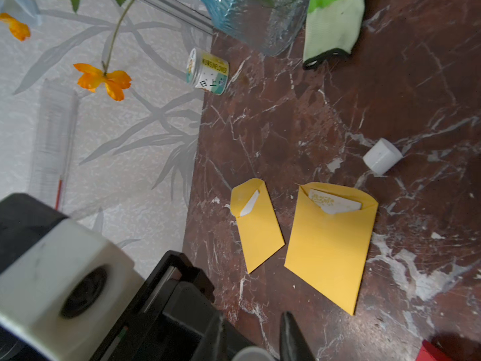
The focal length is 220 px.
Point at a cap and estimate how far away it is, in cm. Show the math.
Location: (382, 160)
Edges: (372, 147), (391, 167)
Apparent span = √((391 - 372)² + (167 - 147)²) = 28 px
True span ≈ 2.4 cm
Distance = focal length · true span / apparent span = 220 · 2.4 / 28 = 18.9 cm
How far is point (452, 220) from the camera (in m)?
0.172
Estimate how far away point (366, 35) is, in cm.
25.0
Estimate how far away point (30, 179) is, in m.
0.587
